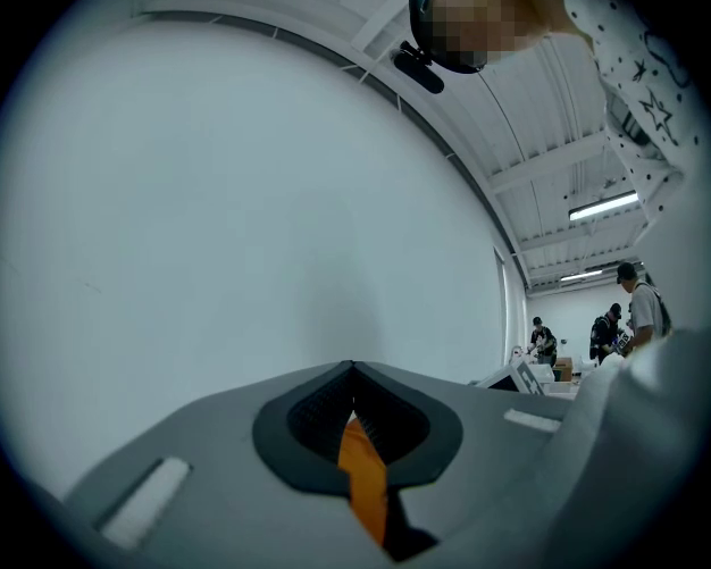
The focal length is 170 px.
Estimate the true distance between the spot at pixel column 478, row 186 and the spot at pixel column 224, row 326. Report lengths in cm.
247.7
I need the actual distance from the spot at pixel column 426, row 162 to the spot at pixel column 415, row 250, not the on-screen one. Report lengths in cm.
78.9
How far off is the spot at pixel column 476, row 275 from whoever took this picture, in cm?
108.6
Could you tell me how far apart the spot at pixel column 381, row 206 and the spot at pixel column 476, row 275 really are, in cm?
94.0
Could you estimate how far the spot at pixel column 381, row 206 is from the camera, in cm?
60.6
